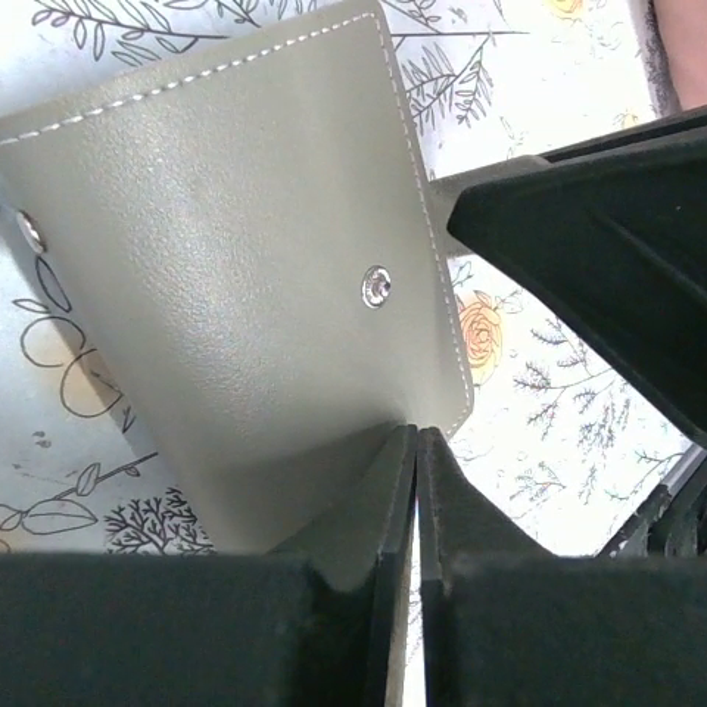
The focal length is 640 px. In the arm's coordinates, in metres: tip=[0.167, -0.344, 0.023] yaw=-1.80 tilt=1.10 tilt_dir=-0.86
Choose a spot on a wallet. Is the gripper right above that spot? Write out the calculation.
Wallet: at (218, 183)
Where the gripper would land: (360, 429)
Error right in the picture ≈ -0.053 m
Error up in the picture ≈ 0.050 m
Picture right, in the arm's axes = (cos(yaw), sin(yaw)) = (cos(-1.80), sin(-1.80)) = (-0.227, -0.974)
Picture up, in the arm's axes = (-sin(yaw), cos(yaw)) = (0.974, -0.227)
Move = error right · picture right + error up · picture up = -0.053 · (-0.227, -0.974) + 0.050 · (0.974, -0.227) = (0.061, 0.040) m
Target = tip + move = (0.167, -0.344) + (0.061, 0.040) = (0.228, -0.304) m
Length of the move = √(0.061² + 0.040²) = 0.073 m
Lined up (within 0.02 m)? 0.073 ≥ 0.02, so no
